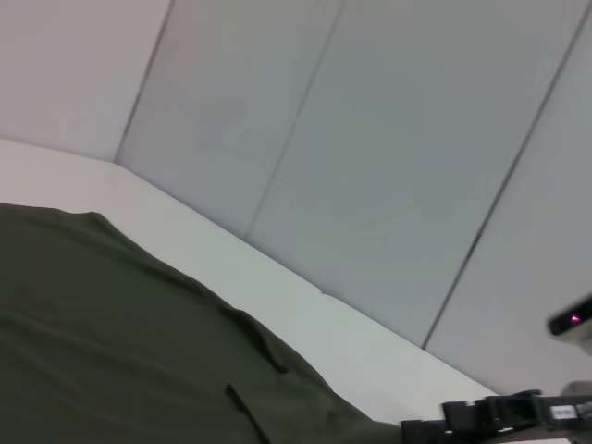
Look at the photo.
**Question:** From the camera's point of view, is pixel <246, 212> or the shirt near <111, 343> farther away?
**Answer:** Pixel <246, 212>

